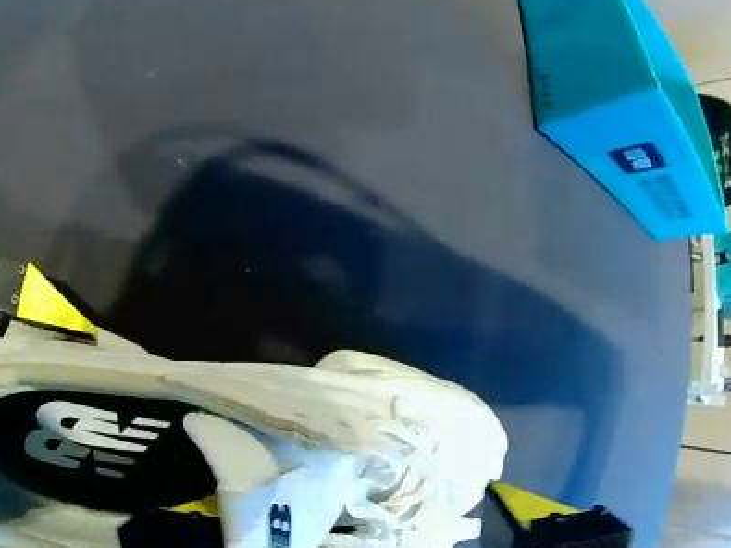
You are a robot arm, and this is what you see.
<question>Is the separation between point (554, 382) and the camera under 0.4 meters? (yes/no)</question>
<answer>Yes</answer>
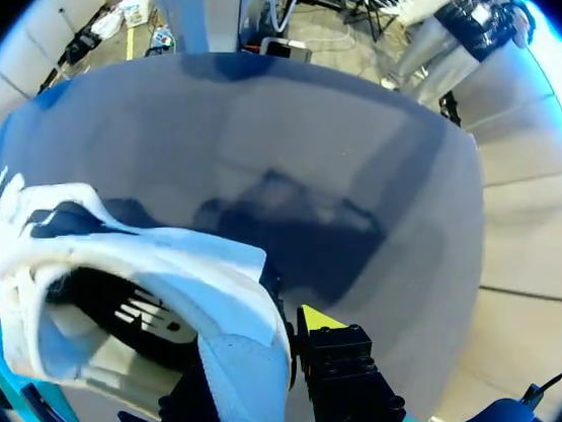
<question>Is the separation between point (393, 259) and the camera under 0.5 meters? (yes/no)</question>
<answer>Yes</answer>
